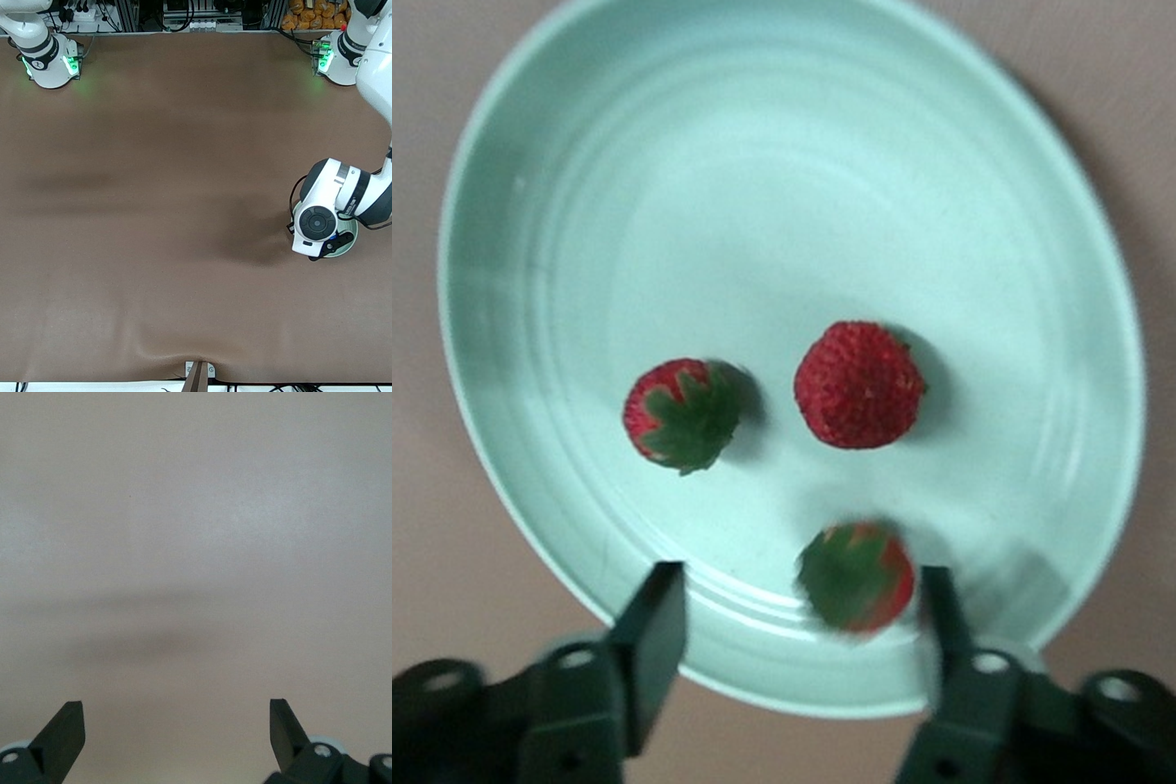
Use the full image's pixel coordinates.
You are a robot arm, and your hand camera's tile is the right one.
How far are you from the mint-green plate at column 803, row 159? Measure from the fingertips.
around 11.4 centimetres
